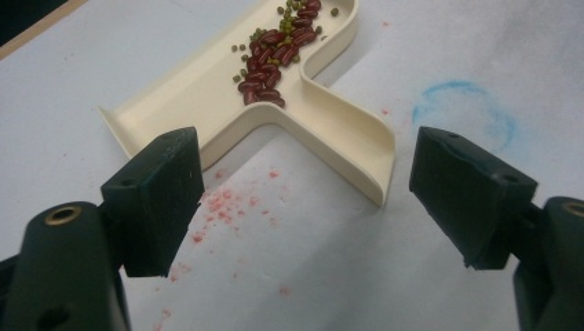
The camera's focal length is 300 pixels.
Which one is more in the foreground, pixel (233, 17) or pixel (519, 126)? Pixel (519, 126)
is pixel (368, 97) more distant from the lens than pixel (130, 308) Yes
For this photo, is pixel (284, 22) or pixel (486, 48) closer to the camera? Pixel (486, 48)
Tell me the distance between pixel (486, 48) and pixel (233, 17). Approximately 18.5 cm
